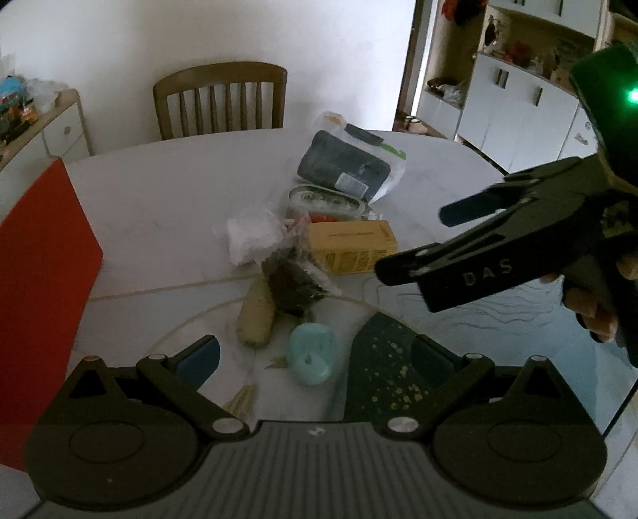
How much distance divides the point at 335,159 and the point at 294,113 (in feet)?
2.931

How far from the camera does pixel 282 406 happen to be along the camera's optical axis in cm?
16.2

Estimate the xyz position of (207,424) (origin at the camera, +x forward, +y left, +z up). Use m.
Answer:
(0.061, 0.026, -0.038)

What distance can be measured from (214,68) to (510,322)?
100.5 centimetres

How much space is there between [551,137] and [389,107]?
121.7 cm

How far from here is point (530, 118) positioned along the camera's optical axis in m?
1.439

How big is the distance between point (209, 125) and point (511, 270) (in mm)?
1053

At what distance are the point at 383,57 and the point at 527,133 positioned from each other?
130.3 cm

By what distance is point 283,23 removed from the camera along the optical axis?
2.514 ft

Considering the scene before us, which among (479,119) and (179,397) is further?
(479,119)

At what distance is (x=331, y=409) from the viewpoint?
0.163 metres

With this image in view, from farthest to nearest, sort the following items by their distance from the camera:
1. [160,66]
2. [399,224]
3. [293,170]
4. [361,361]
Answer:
[160,66]
[293,170]
[399,224]
[361,361]

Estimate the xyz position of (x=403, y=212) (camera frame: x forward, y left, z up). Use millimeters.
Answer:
(303, -92, 56)

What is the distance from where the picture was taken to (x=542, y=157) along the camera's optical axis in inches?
56.94

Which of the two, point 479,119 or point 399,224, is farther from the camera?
point 479,119

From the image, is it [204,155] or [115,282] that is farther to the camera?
[204,155]

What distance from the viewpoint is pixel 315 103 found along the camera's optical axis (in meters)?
1.039

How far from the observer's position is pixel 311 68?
0.925m

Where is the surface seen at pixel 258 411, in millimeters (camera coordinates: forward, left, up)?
(158, 33, -85)

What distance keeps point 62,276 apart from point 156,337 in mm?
88

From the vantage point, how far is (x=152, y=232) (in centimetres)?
25.2

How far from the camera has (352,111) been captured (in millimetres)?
1103

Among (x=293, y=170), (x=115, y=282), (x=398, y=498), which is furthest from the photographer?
(x=293, y=170)
